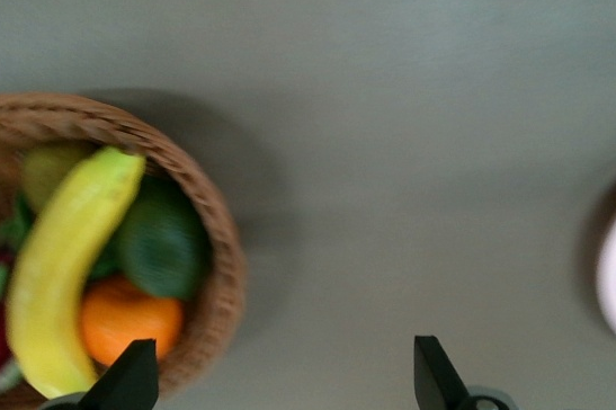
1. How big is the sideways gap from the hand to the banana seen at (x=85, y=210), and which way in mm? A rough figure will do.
Left by 129 mm
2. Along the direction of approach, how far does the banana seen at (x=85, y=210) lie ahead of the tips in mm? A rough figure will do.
108 mm
